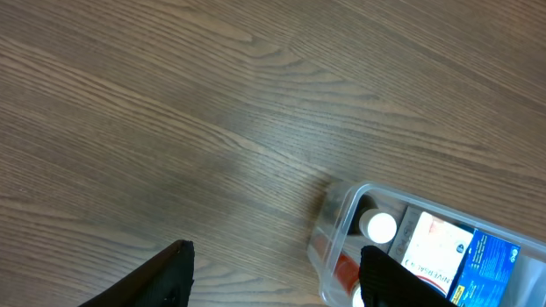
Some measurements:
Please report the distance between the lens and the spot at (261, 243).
366mm

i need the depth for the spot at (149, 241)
345mm

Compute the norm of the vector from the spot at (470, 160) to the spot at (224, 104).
360mm

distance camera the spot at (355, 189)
283mm

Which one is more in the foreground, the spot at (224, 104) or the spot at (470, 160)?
the spot at (224, 104)

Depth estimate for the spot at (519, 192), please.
425mm

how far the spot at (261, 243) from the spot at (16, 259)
280mm

